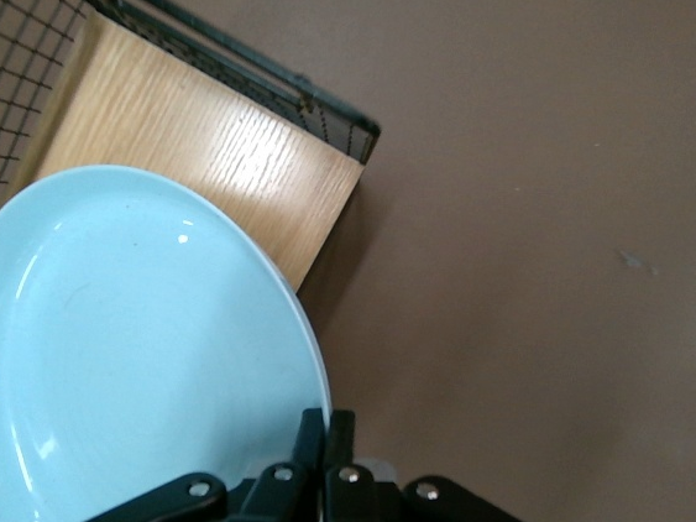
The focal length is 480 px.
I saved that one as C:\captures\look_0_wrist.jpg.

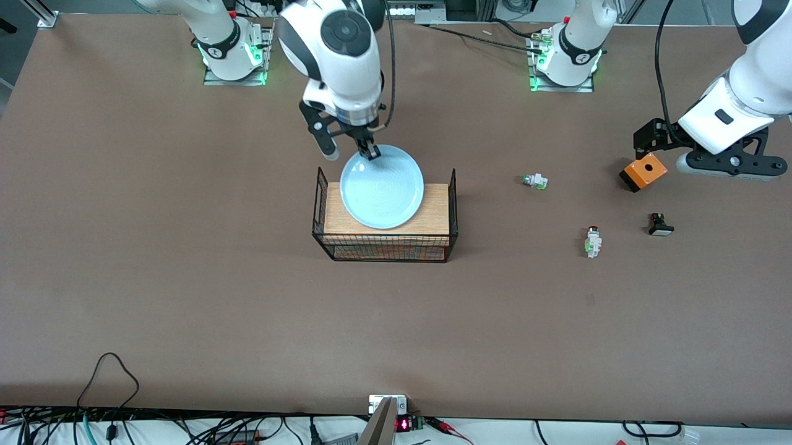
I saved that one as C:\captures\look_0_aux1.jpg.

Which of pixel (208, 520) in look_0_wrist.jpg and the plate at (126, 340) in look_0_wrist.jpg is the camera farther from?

The plate at (126, 340) in look_0_wrist.jpg.

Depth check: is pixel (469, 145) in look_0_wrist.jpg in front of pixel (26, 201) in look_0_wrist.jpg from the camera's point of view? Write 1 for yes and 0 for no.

0

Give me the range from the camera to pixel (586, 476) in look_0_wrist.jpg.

About 43.6 centimetres.

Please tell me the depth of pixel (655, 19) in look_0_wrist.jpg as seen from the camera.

About 39.2 centimetres.

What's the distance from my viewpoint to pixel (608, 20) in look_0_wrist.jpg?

About 39.1 centimetres.

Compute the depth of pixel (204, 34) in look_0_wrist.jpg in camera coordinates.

About 16.0 centimetres.

